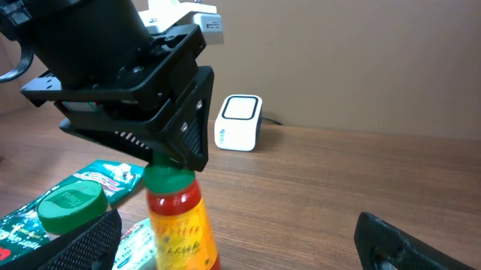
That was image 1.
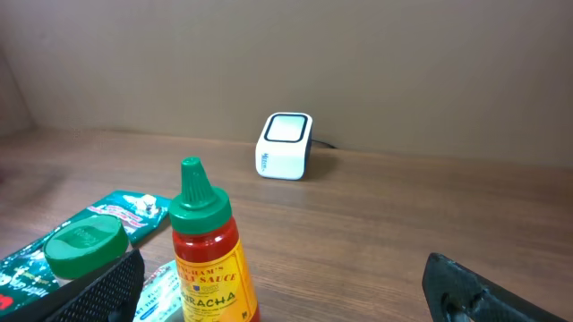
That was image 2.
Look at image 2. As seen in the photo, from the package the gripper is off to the right.
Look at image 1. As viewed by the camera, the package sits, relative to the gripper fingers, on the left.
